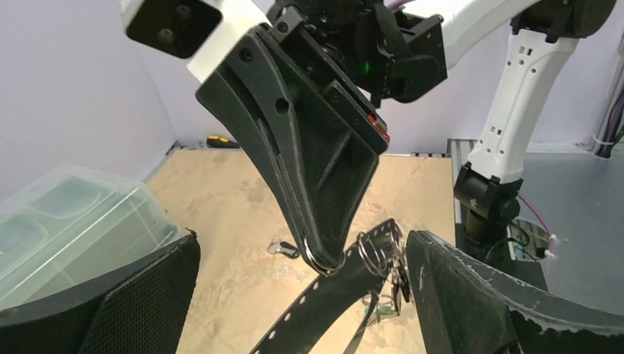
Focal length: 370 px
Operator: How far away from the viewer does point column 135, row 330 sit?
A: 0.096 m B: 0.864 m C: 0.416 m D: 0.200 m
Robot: A: 0.096 m
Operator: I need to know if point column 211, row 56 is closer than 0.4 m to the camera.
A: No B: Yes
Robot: B: Yes
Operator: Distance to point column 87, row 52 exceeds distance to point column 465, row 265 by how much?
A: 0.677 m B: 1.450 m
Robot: A: 0.677 m
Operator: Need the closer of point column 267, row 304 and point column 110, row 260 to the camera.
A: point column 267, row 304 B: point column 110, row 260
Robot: B: point column 110, row 260
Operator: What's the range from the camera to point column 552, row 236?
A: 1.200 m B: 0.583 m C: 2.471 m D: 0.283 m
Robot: B: 0.583 m
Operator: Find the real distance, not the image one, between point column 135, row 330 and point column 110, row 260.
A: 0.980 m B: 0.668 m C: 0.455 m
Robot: C: 0.455 m
